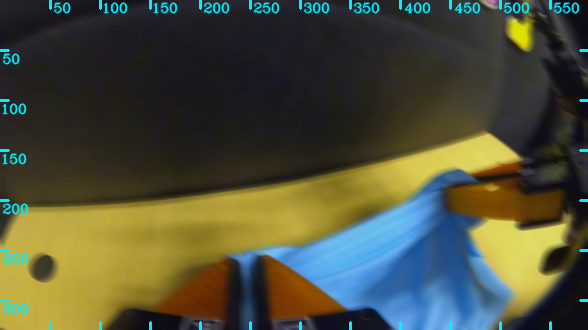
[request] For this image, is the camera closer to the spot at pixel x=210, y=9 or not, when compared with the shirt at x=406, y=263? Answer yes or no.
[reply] Yes
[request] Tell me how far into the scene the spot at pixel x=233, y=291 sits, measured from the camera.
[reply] The spot at pixel x=233, y=291 is at a depth of 8.9 cm.
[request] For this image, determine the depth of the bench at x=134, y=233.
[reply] The bench at x=134, y=233 is at a depth of 21.1 cm.
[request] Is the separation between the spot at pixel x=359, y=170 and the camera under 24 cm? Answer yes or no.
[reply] No
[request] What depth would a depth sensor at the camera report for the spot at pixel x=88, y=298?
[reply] The z-distance from the camera to the spot at pixel x=88, y=298 is 12.8 cm.
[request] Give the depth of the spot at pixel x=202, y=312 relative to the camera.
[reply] Relative to the camera, the spot at pixel x=202, y=312 sits at a depth of 6.9 cm.
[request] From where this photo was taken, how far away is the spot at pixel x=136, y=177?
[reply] In camera coordinates, the spot at pixel x=136, y=177 has a depth of 19.1 cm.
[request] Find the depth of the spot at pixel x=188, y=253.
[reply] The estimated depth of the spot at pixel x=188, y=253 from the camera is 20.7 cm.
